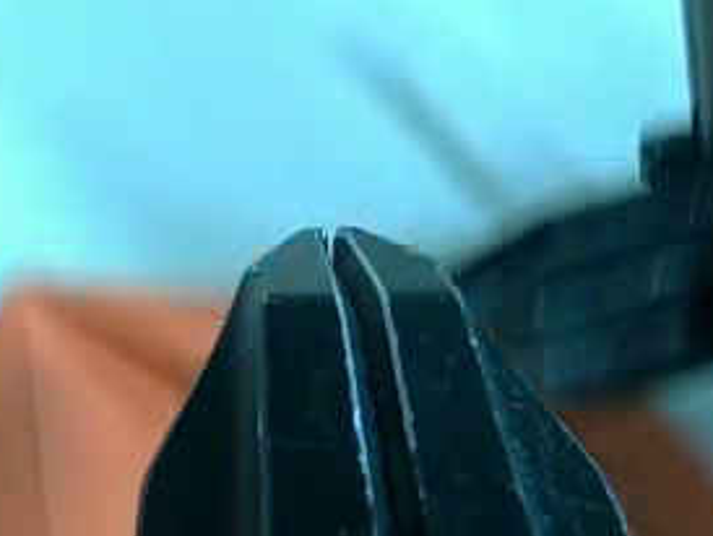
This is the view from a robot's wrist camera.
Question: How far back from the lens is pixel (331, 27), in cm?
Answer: 25.0 centimetres.

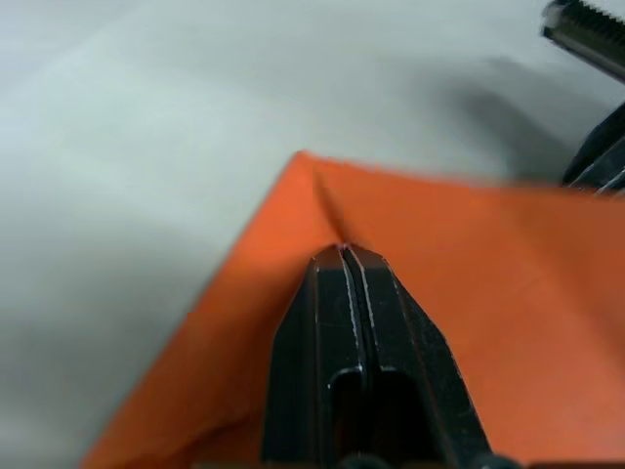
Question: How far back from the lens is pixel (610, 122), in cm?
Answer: 11.5 centimetres.

